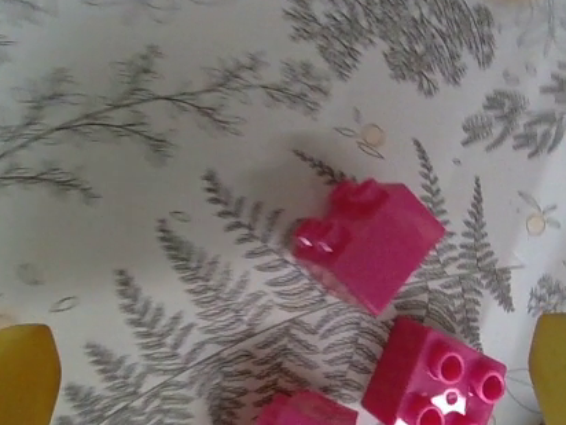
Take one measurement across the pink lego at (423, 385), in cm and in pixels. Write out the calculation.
Real span ≈ 3.6 cm
Endpoints: (378, 366), (491, 413)
Span in the image = √((491 − 378)² + (413 − 366)²) = 122 px
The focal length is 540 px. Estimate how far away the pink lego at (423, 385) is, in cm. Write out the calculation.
Depth = focal length × real span / span in the image = 540 × 3.6 / 122 = 15.9 cm
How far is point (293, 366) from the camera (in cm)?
16.5
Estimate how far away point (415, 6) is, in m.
0.187
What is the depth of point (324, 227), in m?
0.148
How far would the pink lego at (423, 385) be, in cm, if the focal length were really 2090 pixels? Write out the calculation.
Depth = focal length × real span / span in the image = 2090 × 3.6 / 122 = 61.7 cm
